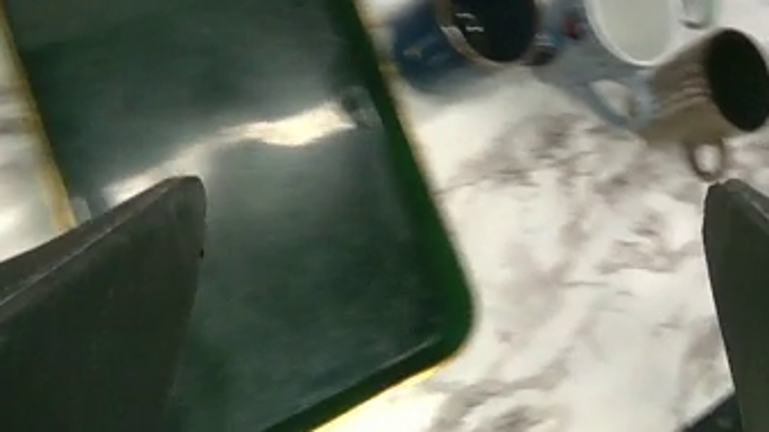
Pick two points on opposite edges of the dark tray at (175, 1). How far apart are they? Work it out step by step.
Actual span ~ 17.5 cm
Edge pixels: (59, 183), (377, 60)
Span in the image = sqrt((377 - 59)**2 + (183 - 60)**2) = 341 px
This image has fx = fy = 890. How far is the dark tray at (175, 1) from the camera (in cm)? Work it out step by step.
Distance from the camera = focal length * actual span / span in the image = 890 * 17.5 / 341 = 45.7 cm
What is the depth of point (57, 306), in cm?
9.9
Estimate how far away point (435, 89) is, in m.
0.52
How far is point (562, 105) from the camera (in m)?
0.58
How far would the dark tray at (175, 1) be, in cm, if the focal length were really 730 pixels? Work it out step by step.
Distance from the camera = focal length * actual span / span in the image = 730 * 17.5 / 341 = 37.5 cm
